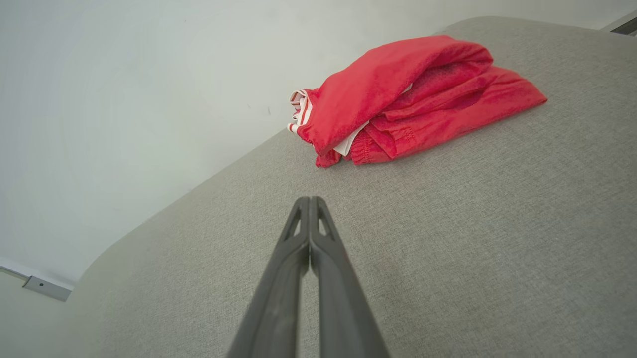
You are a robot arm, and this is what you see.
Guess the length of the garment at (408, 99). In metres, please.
Somewhere around 0.198m.

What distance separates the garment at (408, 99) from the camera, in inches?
It's roughly 9.3in from the lens.

